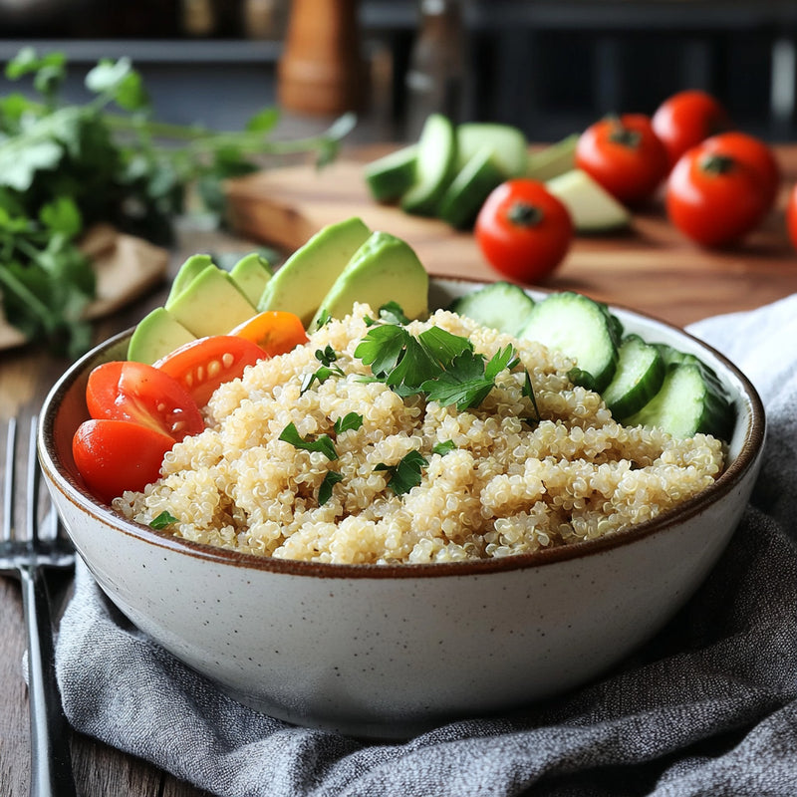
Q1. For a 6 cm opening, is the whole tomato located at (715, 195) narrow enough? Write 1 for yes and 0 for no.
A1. 1

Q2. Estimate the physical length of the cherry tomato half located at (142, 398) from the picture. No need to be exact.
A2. 3 cm.

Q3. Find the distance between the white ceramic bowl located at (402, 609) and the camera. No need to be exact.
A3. 36 cm.

